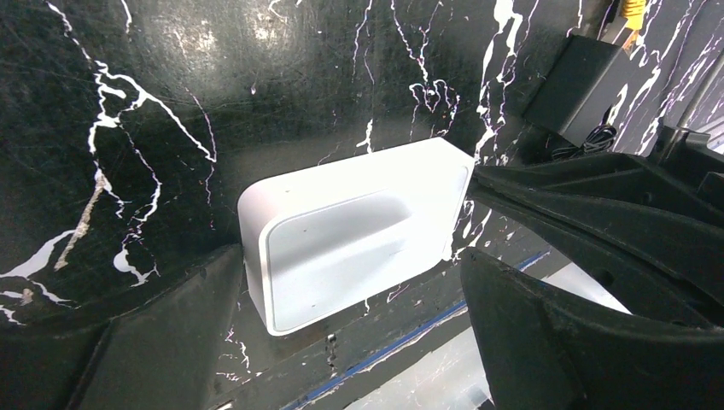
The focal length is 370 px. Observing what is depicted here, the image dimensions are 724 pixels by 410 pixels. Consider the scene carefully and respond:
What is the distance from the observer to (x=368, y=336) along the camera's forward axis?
26.5cm

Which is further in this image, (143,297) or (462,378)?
(462,378)

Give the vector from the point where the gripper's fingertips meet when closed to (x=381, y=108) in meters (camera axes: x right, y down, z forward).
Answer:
(0.013, -0.058, 0.000)

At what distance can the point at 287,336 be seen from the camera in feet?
0.679

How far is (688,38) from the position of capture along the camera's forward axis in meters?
0.272

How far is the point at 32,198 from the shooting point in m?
0.100

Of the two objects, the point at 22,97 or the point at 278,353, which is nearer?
the point at 22,97

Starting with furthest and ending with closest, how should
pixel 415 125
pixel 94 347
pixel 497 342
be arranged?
pixel 415 125
pixel 497 342
pixel 94 347

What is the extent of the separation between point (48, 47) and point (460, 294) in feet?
1.000

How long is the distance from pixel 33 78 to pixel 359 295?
13.7 centimetres

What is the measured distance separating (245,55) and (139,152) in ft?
0.139

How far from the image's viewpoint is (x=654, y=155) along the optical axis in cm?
18.5

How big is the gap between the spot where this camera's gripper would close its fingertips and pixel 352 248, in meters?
0.002

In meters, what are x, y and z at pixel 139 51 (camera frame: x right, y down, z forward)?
(-0.056, -0.041, 0.094)

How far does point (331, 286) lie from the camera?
0.157 m

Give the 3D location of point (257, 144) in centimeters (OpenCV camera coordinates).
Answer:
(-3.4, -2.2, 12.9)

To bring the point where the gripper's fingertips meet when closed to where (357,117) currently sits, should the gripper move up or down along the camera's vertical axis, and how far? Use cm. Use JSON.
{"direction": "up", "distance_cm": 5.4}

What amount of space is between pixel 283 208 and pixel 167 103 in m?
0.046

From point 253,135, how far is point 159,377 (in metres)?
0.077

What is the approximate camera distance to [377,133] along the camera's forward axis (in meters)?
0.156

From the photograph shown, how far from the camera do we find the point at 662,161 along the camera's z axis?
0.592ft

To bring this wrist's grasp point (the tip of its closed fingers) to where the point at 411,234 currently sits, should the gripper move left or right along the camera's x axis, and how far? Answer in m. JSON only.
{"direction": "right", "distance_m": 0.028}

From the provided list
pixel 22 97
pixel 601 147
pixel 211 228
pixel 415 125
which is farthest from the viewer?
pixel 601 147

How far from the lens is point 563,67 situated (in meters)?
0.194

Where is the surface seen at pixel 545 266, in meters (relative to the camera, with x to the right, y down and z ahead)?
(0.206, 0.062, 0.398)

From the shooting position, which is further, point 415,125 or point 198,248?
point 415,125
